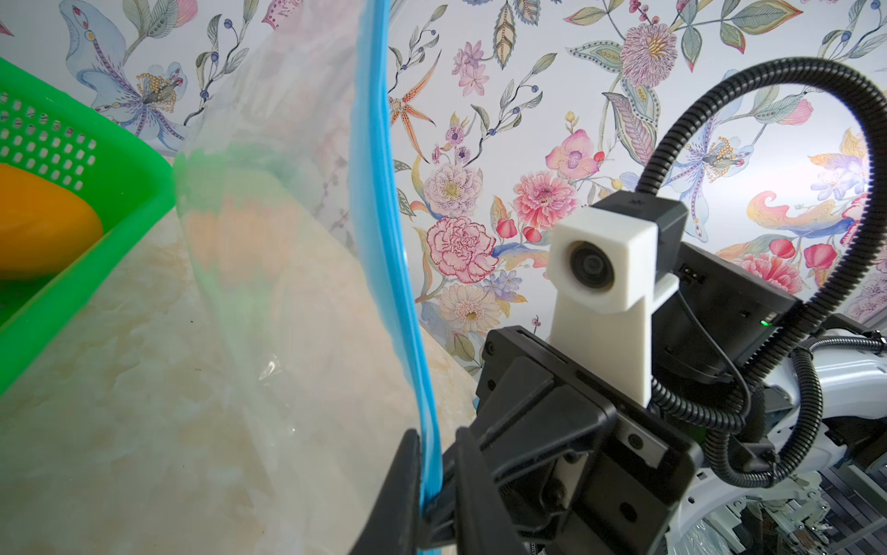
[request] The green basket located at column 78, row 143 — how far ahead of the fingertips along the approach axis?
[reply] 0.215 metres
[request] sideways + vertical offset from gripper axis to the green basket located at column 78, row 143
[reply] 0.303 metres left / 0.060 metres up
